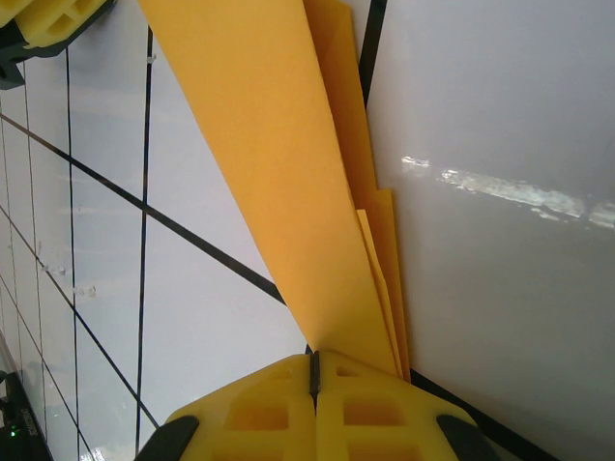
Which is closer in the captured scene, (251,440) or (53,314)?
(251,440)

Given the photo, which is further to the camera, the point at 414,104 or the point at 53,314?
the point at 53,314

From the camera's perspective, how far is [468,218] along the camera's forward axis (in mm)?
67

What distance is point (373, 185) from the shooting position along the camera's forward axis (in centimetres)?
7.8

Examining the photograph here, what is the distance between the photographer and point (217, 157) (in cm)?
10.8

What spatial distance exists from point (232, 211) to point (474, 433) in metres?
0.08

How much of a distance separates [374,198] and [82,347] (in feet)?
0.82

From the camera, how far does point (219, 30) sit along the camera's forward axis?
0.312ft

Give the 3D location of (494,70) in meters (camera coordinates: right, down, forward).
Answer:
(0.030, -0.026, 0.062)

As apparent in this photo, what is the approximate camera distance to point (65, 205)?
23.9cm

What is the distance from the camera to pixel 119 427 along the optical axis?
215 mm

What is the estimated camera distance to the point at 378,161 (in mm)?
79

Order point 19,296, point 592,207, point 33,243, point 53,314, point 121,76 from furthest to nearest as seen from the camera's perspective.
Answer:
1. point 19,296
2. point 33,243
3. point 53,314
4. point 121,76
5. point 592,207

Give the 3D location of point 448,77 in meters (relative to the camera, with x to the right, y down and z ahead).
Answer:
(0.025, -0.027, 0.067)

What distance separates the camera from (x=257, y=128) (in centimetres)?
9.4

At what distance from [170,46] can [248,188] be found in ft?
0.17

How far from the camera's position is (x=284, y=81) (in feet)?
0.28

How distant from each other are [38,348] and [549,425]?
0.42 m

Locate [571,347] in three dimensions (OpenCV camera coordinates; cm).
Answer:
(4.1, 1.8, 5.8)

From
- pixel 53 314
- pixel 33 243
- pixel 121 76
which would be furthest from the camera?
pixel 33 243

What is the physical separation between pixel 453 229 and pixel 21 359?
52.5cm

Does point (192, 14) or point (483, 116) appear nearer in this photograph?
point (483, 116)

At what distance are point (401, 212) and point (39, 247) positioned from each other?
327mm
